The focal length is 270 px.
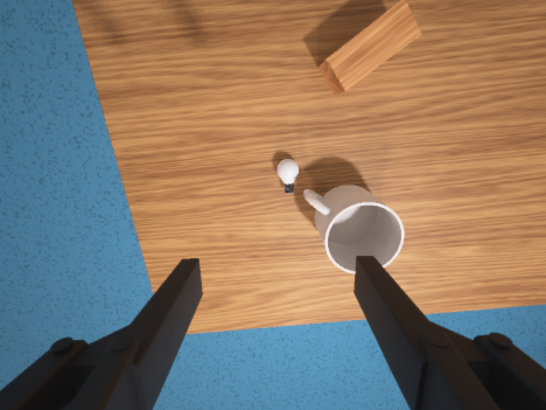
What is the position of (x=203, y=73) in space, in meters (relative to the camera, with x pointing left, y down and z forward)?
(0.085, -0.162, 0.331)

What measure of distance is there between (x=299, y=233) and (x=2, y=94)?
3.726 feet

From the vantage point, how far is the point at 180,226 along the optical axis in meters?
0.394

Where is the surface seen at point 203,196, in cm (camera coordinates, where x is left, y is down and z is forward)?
(9.8, -1.2, 38.1)

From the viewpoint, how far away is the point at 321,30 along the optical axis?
318 mm

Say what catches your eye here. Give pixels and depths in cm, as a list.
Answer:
- block (370, 48): 27.7 cm
- mug (356, 226): 39.1 cm
- bulb (288, 174): 34.3 cm

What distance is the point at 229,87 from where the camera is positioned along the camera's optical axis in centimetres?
33.6

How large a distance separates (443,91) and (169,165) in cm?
36.7

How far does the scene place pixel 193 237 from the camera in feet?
1.313

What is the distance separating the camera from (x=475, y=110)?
0.346 m

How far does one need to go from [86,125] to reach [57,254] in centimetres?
54.1

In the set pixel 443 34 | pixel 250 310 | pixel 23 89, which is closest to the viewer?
pixel 443 34

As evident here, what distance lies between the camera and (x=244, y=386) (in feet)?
4.285

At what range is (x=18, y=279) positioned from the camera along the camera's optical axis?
1117mm

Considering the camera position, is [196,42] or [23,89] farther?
[23,89]

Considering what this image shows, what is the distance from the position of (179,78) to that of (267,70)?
4.33 inches

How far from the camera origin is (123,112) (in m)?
0.345
